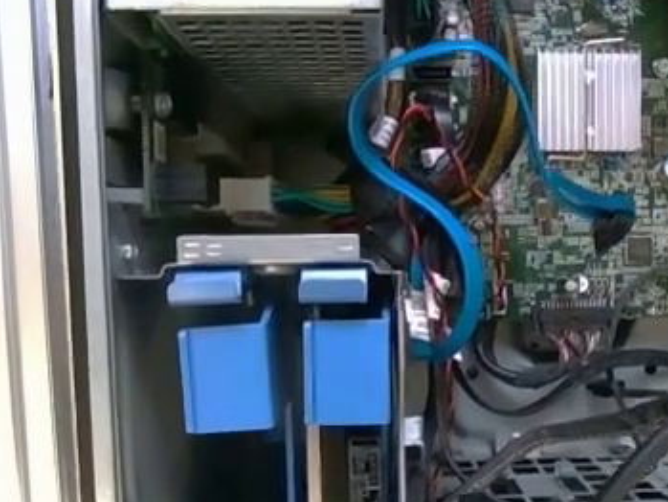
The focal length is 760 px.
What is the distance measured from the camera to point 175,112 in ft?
0.711

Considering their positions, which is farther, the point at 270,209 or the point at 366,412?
the point at 270,209

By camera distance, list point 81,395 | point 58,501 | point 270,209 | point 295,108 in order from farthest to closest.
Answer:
point 58,501 → point 295,108 → point 270,209 → point 81,395

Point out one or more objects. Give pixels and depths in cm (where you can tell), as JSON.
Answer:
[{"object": "disk", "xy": [347, 374], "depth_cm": 18.6}, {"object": "blue wire", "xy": [473, 282]}]

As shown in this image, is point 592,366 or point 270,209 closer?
point 270,209

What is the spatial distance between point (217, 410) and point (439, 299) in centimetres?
10.2

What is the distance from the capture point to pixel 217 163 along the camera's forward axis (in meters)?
0.249

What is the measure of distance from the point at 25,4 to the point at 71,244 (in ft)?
0.706

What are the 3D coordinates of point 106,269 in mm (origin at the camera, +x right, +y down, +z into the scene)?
(-52, 5, 180)

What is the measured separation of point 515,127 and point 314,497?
14.1 centimetres

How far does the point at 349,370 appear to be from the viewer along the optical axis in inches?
7.32

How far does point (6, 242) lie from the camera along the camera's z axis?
1.150 ft

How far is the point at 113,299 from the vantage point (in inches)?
7.16

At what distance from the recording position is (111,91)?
18.8cm

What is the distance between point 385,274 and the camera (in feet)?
0.617

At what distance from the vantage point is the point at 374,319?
0.187 metres

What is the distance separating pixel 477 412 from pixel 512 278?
0.063 metres

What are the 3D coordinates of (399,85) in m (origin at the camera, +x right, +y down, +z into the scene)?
(0.025, -0.063, 0.294)
